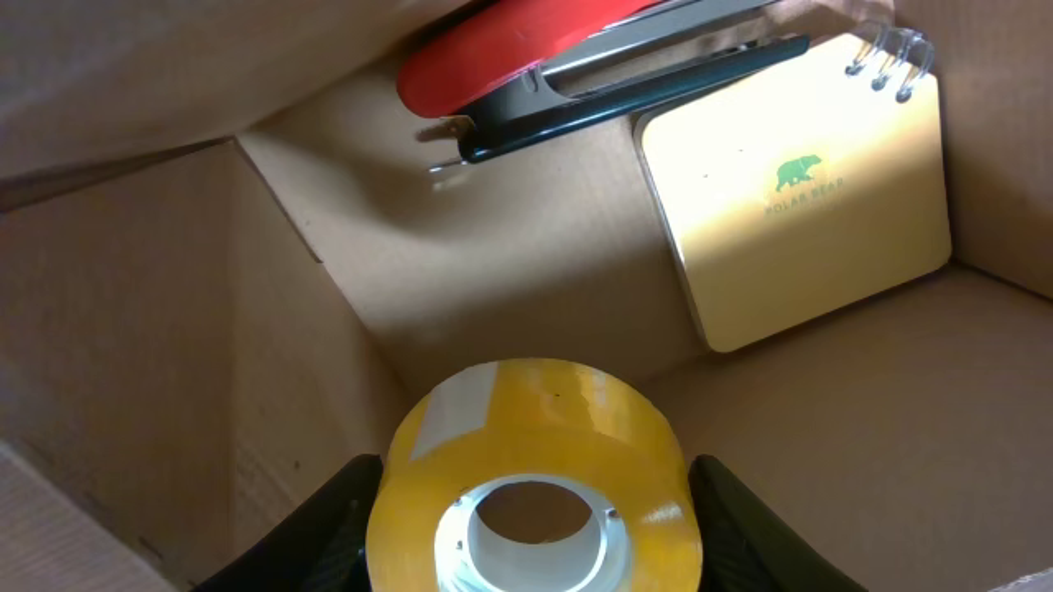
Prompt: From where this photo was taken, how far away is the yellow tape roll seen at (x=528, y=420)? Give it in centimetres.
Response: 7.1 cm

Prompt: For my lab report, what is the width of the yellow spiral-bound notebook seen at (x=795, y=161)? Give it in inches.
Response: 3.1 in

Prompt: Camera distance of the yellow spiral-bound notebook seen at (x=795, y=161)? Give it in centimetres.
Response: 14.8 cm

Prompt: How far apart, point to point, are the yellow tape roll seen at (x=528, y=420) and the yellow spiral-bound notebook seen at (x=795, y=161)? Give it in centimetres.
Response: 12.0 cm

